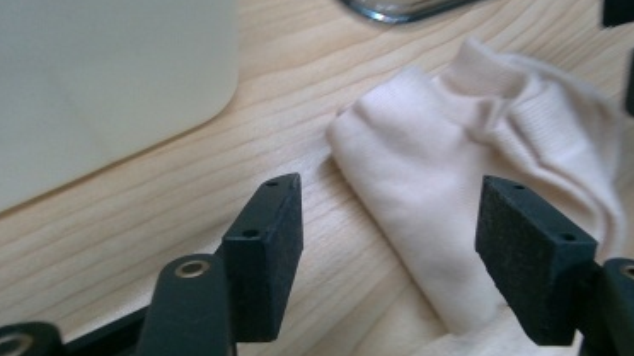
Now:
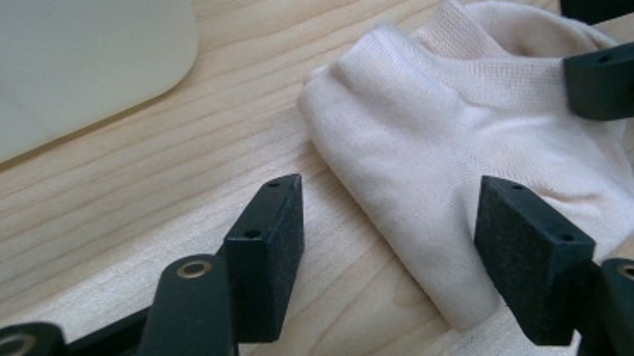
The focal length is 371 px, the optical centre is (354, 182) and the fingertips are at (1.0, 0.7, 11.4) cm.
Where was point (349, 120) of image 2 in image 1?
[368, 150]
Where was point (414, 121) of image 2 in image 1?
[424, 150]
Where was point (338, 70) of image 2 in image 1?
[358, 107]
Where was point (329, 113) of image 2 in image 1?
[351, 144]
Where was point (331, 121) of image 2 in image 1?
[352, 151]
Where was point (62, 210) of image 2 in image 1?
[120, 228]
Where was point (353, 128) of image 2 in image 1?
[371, 157]
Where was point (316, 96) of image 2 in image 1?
[340, 129]
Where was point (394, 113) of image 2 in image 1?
[406, 143]
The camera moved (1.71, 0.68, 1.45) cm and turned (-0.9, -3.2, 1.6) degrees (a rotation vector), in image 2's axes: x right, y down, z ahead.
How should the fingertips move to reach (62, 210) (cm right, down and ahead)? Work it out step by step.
Same point in image 1: (120, 228)
Lens distortion: small
Without the rotation = (120, 228) rotated by (0.9, 3.2, -1.6) degrees = (150, 227)
Parallax in x = 150 − 62 = 88 px
Pixels from centre = 150 − 354 = -204 px
Depth = (focal length × move right − pixels from centre × move ahead) ÷ parallax = (371 × 1.71 − (-204) × 1.45) ÷ 88 = (634.41 − (-295.8)) ÷ 88 = 930.21 ÷ 88 = 10.6 cm
Right of the camera ≈ -8.5 cm
Down from the camera ≈ 0.8 cm
From the fingertips = (right, down, depth) − fingertips = (-8.5, 0.8, 10.6) − (1.0, 0.7, 11.4) = (-9.5, 0.1, -0.8) cm
Would the fingertips close on that exact spot? no
